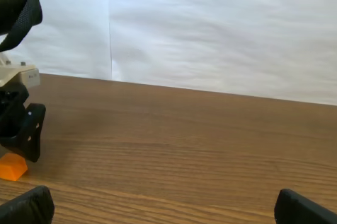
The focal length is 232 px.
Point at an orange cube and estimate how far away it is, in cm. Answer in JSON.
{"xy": [10, 168], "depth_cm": 30.9}
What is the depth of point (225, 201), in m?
0.315
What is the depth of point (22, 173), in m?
0.327
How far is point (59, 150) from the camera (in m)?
0.379
